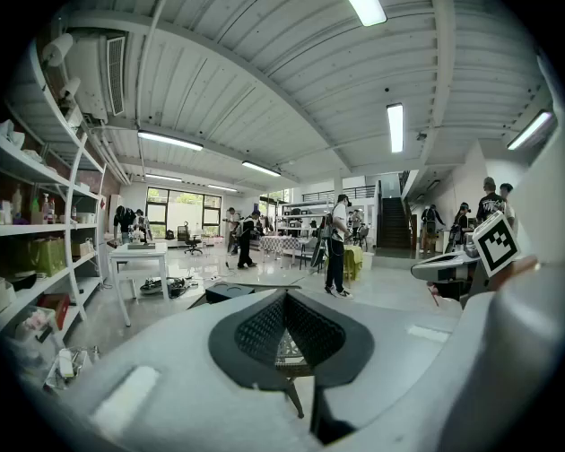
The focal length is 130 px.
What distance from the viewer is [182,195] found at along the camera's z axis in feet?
15.238

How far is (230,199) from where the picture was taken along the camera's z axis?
204.61 inches

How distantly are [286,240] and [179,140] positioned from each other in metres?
3.098

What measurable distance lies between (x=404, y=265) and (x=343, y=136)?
11.064 feet

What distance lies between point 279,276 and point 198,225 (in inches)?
166.02

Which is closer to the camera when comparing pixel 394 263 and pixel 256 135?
pixel 256 135

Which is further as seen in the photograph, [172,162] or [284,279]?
[172,162]

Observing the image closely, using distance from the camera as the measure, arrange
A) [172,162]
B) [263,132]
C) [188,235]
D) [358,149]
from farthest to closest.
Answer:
[188,235] > [172,162] > [358,149] > [263,132]

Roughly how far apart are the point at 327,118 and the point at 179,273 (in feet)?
13.357

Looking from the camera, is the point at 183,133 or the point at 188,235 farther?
the point at 188,235

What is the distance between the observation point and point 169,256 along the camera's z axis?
3.435 m

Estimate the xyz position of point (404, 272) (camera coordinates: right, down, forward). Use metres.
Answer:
(2.857, 1.100, 2.489)

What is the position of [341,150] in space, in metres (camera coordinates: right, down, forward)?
(1.369, -1.762, 2.771)

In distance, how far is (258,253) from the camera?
194.77 inches

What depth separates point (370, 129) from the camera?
6.213ft

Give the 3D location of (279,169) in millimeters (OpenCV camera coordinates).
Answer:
(-92, -1697, 3850)

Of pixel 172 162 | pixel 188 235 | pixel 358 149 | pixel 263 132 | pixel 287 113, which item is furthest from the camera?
pixel 188 235

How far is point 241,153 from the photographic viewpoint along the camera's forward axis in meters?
3.010

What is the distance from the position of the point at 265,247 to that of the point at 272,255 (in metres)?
1.146

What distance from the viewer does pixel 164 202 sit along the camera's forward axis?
14.299 feet

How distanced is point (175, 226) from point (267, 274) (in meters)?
4.355

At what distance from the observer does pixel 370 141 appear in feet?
7.416

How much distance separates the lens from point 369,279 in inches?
94.30
